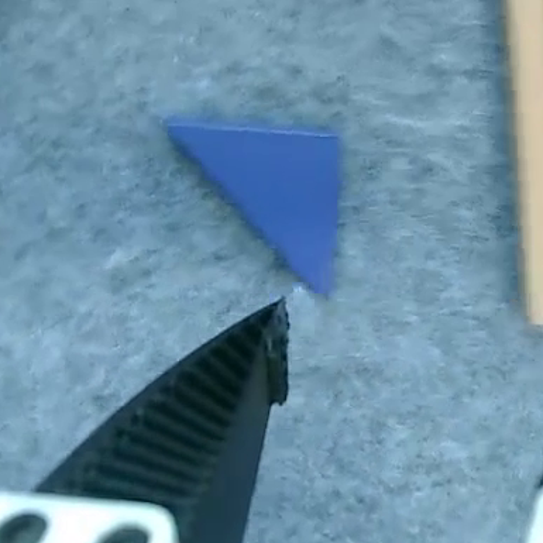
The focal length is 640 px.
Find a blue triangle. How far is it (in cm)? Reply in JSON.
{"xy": [278, 175], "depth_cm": 16.8}
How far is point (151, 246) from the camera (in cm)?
17.8
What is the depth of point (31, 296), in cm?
18.2
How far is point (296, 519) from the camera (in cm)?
18.5
